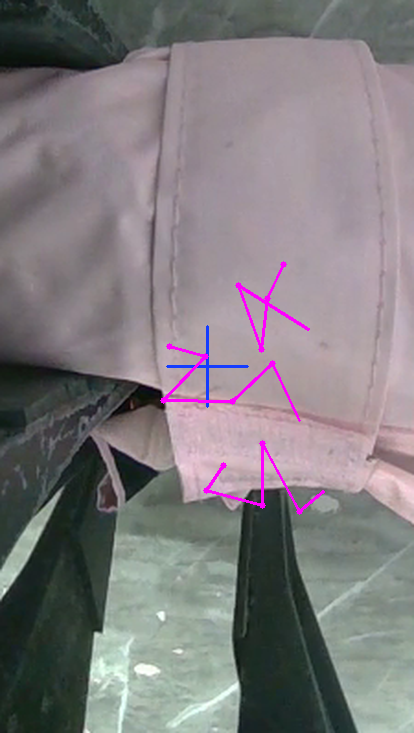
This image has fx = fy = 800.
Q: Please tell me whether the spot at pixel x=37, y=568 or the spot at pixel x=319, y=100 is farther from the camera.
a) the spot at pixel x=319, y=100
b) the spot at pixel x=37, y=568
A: b) the spot at pixel x=37, y=568
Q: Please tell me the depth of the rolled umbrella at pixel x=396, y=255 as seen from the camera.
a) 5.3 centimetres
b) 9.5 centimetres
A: b) 9.5 centimetres
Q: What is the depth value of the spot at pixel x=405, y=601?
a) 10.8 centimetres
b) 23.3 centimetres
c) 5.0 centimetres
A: b) 23.3 centimetres
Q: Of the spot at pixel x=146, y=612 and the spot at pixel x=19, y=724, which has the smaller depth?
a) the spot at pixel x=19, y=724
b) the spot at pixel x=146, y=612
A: a) the spot at pixel x=19, y=724
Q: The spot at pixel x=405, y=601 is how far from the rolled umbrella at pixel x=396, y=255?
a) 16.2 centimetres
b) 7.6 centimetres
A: a) 16.2 centimetres
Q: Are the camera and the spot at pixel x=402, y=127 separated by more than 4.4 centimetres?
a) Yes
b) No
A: a) Yes
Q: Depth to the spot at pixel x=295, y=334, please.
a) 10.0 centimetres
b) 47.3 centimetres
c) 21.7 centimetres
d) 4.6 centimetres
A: a) 10.0 centimetres
